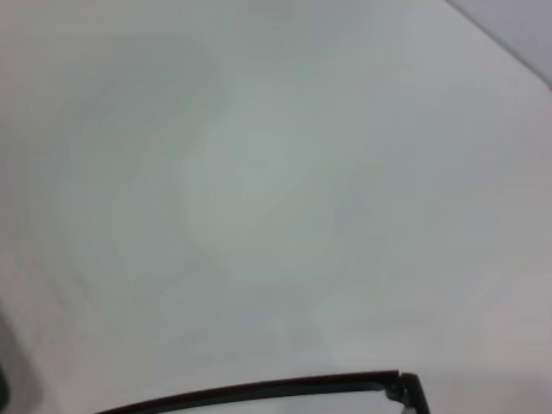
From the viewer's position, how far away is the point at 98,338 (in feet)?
0.81

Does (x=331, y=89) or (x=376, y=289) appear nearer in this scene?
(x=376, y=289)

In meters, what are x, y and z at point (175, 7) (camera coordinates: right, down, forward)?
(-0.047, -0.094, 0.339)

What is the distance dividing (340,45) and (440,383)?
0.16 meters

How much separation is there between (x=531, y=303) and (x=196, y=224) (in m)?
0.13

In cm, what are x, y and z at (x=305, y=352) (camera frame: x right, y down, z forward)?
(1.0, 5.2, 25.7)

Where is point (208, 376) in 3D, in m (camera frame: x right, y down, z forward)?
(-0.023, 0.058, 0.246)

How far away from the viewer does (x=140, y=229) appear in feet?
0.89

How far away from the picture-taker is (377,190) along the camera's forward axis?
0.986 feet

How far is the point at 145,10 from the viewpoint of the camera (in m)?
0.34

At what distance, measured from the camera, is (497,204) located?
0.31 metres

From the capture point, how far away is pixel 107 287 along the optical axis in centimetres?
25.7

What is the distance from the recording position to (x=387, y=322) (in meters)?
0.27

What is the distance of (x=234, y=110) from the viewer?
31.1 centimetres

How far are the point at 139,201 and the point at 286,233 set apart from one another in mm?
58

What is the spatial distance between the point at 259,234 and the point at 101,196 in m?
0.06

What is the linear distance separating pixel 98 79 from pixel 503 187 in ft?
0.59

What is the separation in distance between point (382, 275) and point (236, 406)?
77mm

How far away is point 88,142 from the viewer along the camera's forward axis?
0.29 metres

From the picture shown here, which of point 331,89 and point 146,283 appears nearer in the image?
point 146,283

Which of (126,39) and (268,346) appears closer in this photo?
(268,346)
